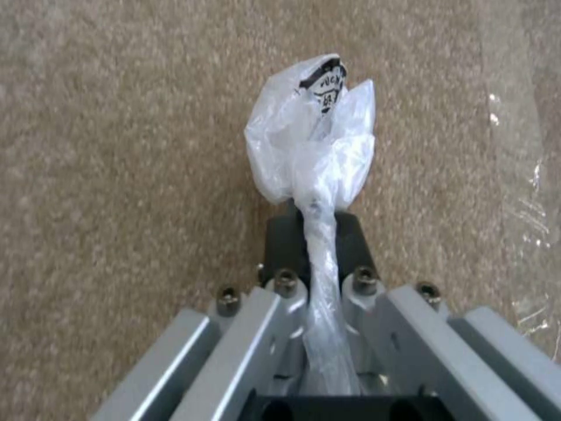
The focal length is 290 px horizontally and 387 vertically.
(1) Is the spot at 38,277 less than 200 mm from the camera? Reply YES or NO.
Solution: YES
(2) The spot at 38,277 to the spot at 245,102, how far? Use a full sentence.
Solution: The spot at 38,277 and the spot at 245,102 are 113 mm apart.
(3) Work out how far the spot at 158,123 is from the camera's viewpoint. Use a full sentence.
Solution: As far as I can tell, the spot at 158,123 is 146 mm from the camera.
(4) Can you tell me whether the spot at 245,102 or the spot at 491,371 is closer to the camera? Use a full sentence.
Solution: In the comparison between the spot at 245,102 and the spot at 491,371, the closer to the camera is the spot at 491,371.
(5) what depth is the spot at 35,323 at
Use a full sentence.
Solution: From the viewpoint of this photo, the spot at 35,323 is 117 mm away.
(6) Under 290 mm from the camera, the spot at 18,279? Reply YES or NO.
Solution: YES
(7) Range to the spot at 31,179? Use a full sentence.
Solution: The estimated depth of the spot at 31,179 from the camera is 127 mm.
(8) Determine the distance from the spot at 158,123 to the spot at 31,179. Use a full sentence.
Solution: The direct distance between the spot at 158,123 and the spot at 31,179 works out to 58 mm.
